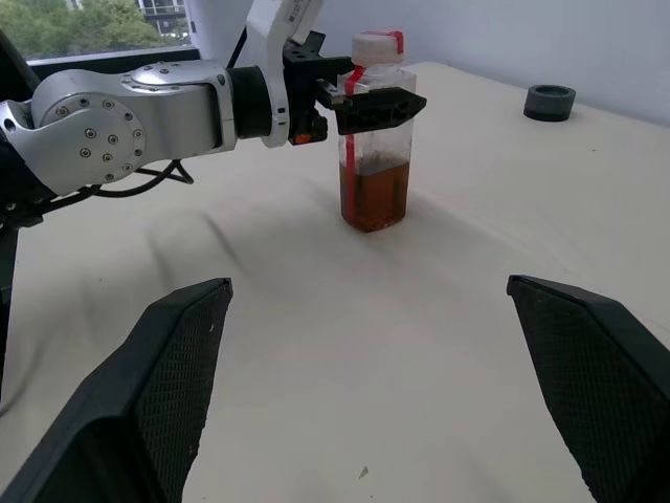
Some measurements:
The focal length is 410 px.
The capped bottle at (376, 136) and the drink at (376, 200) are 64 mm apart.
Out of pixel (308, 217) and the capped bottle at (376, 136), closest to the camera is the capped bottle at (376, 136).
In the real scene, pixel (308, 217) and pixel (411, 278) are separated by 134 mm, point to point.
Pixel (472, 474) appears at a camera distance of 209 mm.
